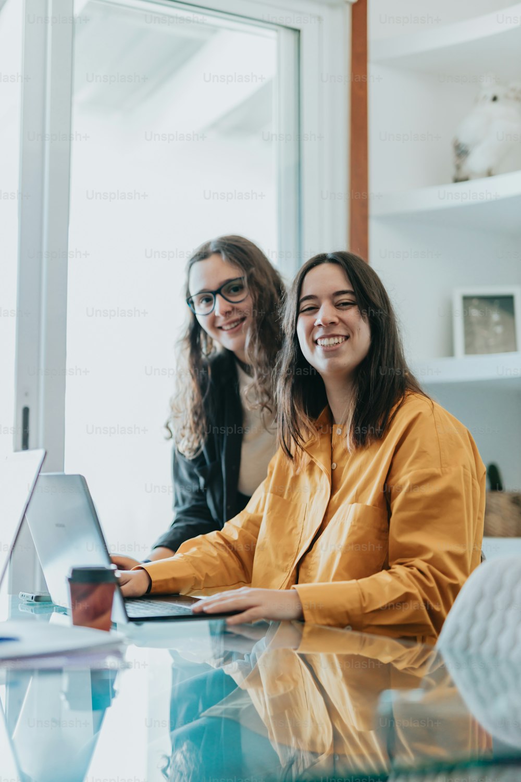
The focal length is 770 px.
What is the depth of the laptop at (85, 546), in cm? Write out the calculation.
Edge pixels: (41, 473), (185, 620)
Physical span ≈ 37.1 cm
Apparent span = √((185 - 41)² + (620 - 473)²) = 206 px
Depth = focal length × physical span / apparent span = 770 × 37.1 / 206 = 138.7 cm
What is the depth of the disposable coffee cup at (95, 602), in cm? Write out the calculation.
Edge pixels: (93, 567), (94, 628)
Physical span ≈ 9.1 cm
Apparent span = √((94 - 93)² + (628 - 567)²) = 61 px
Depth = focal length × physical span / apparent span = 770 × 9.1 / 61 = 114.9 cm
